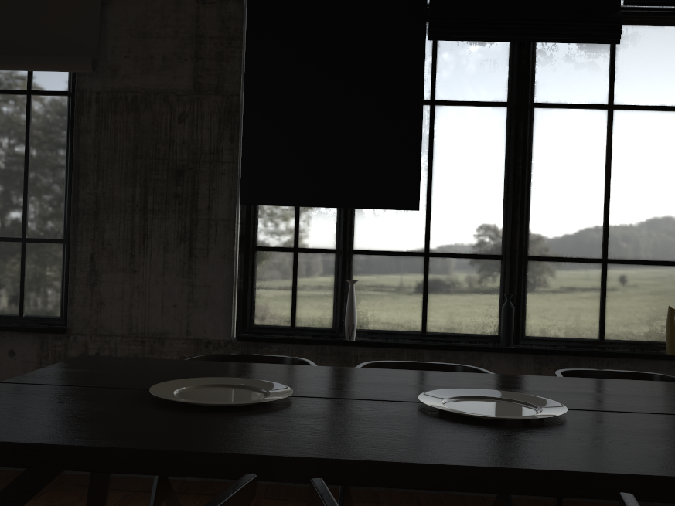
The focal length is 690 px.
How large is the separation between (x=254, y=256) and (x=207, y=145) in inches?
32.3

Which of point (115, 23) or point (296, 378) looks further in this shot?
point (115, 23)

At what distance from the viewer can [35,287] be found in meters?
4.76

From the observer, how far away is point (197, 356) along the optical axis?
3.64m

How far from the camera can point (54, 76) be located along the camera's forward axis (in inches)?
188

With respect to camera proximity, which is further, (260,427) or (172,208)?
(172,208)

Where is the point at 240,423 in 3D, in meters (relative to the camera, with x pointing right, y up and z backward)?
(-0.30, -0.53, -2.11)

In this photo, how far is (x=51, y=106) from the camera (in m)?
4.78

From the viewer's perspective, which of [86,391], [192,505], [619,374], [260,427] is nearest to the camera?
[260,427]

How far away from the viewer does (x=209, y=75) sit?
15.3 feet

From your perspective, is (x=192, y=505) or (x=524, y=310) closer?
(x=192, y=505)

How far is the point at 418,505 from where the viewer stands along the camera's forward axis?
4.31m

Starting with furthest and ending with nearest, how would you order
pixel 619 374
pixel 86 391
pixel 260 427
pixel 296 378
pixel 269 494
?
pixel 269 494 → pixel 619 374 → pixel 296 378 → pixel 86 391 → pixel 260 427

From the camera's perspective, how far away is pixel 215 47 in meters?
4.65

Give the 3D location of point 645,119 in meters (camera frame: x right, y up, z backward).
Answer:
(2.06, 0.90, -4.67)

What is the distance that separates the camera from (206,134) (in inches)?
183

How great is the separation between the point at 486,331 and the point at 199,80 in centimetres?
258

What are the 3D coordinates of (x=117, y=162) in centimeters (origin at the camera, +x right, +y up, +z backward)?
(-150, 62, -465)

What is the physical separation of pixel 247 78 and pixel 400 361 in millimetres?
2220

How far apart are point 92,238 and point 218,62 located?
4.84 feet

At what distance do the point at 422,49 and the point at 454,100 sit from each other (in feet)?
1.32

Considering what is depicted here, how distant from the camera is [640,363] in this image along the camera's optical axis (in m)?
4.54

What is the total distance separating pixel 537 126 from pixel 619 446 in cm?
307
